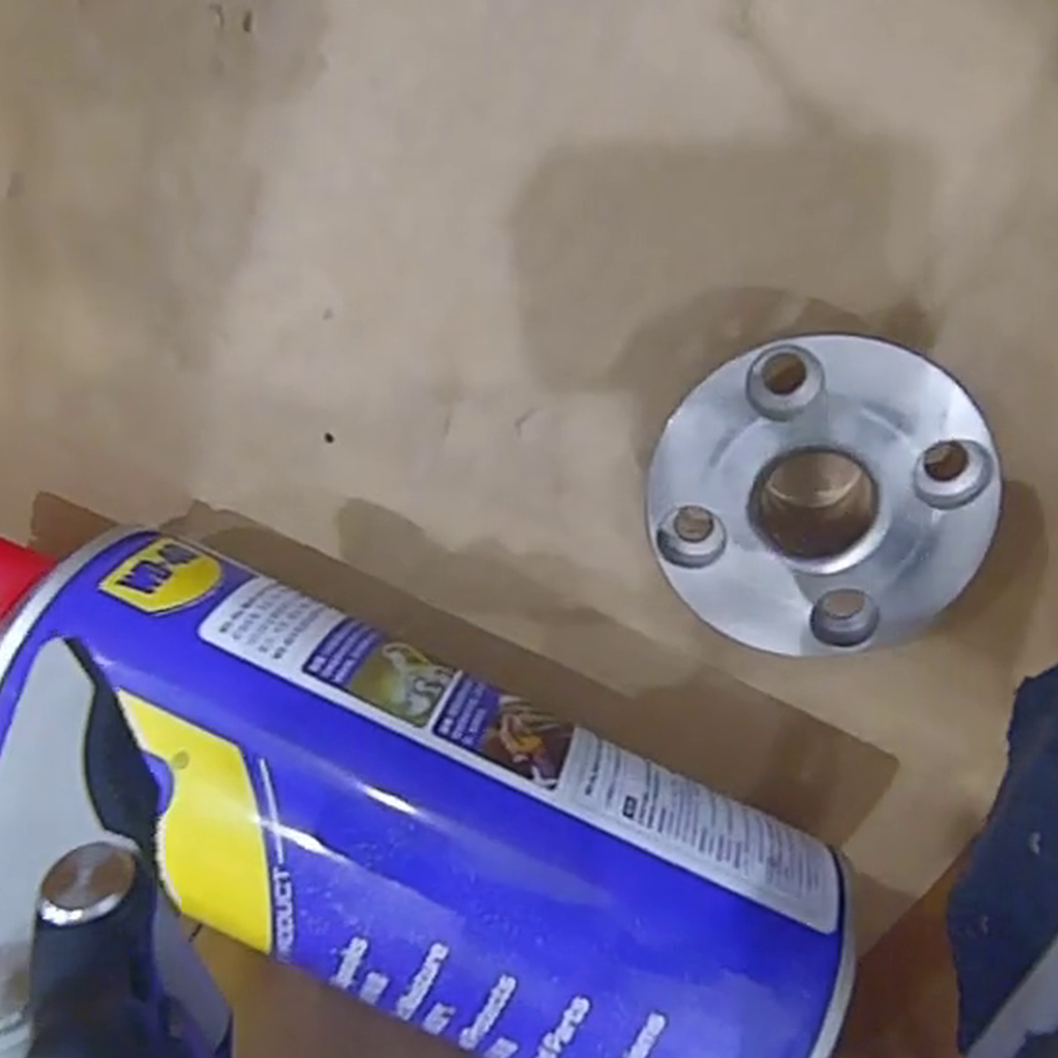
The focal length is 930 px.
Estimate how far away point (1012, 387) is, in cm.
15.5
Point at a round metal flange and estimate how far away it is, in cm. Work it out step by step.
Pixel: (827, 491)
Endpoints: (647, 494), (1001, 494)
Size in pixels = 1001 − 647 = 354 px
True size ≈ 5.6 cm
Depth = focal length × true size / size in pixels = 930 × 5.6 / 354 = 14.7 cm
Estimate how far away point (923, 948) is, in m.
0.20
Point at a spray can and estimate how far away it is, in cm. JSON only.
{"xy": [417, 831], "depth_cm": 15.3}
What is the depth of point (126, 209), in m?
0.17
